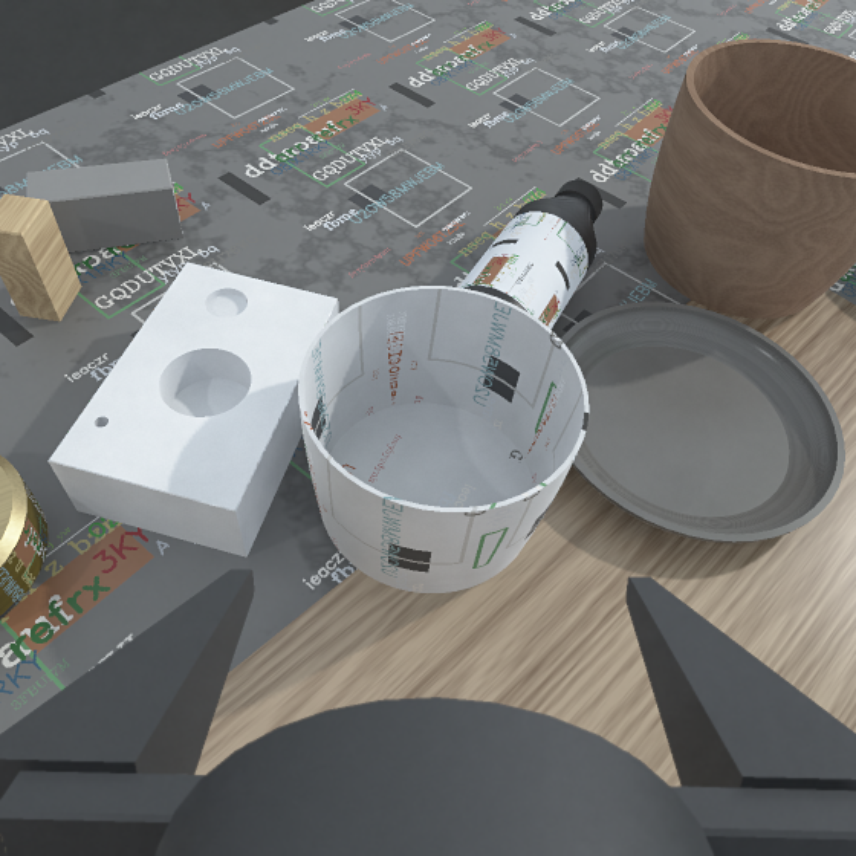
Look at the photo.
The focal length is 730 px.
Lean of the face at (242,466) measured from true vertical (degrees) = 90
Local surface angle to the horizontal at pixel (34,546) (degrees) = 90
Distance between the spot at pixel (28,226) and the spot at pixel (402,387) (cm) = 19.9
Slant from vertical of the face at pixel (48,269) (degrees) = 0
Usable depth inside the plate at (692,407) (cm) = 1.5
